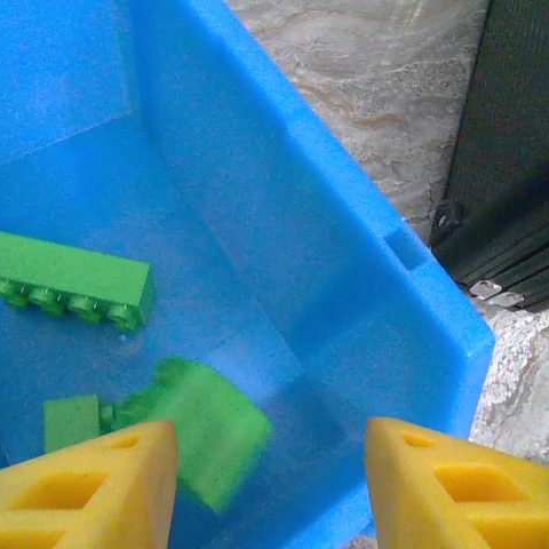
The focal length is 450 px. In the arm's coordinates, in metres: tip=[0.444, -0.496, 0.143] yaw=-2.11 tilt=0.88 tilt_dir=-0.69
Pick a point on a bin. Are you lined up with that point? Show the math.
Bin: pixel (326, 172)
Spot straight below the gripper: (225, 459)
Error right in the image ≈ 0.016 m
Error up in the image ≈ 0.069 m
Image right, in the arm's axes = (cos(yaw), sin(yaw)) = (cos(-2.11), sin(-2.11)) = (-0.513, -0.858)
Image up, in the arm's axes = (-sin(yaw), cos(yaw)) = (0.858, -0.513)
Move = error right × image right + error up × image up = 0.016 × (-0.513, -0.858) + 0.069 × (0.858, -0.513) = (0.051, -0.049) m
Goal = tip + move = (0.444, -0.496) + (0.051, -0.049) = (0.495, -0.545) m
Length of the move = √(0.051² + (-0.049)²) = 0.071 m
Lined up (within 0.02 m)? 0.071 ≥ 0.02, so no
